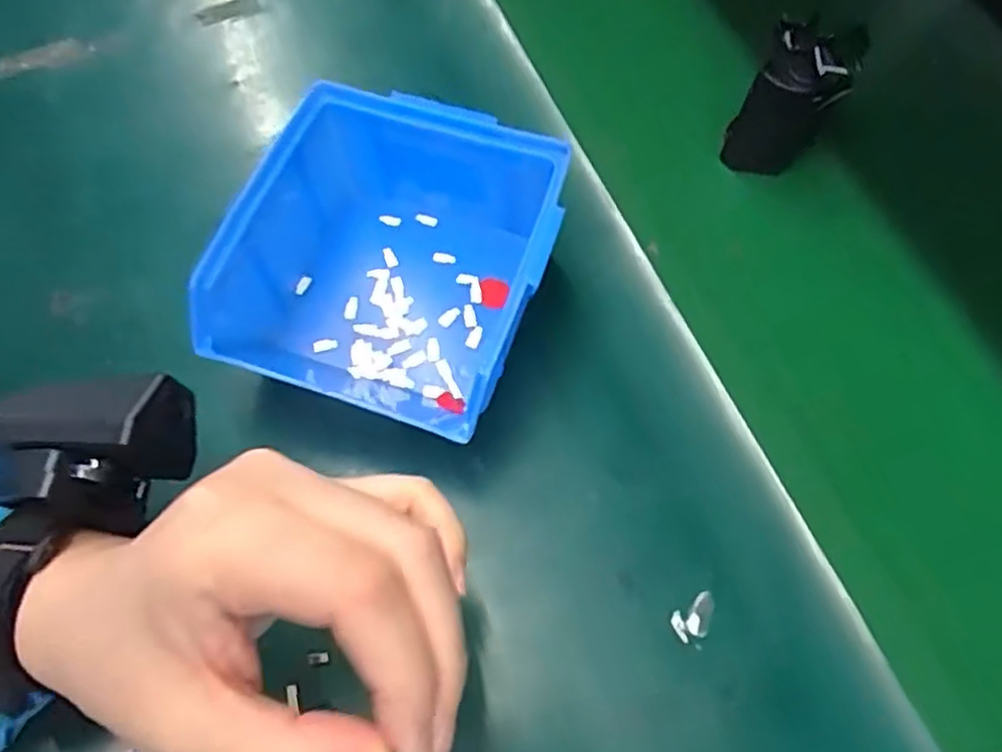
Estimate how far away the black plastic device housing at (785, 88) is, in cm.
35.8
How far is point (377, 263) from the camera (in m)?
0.283
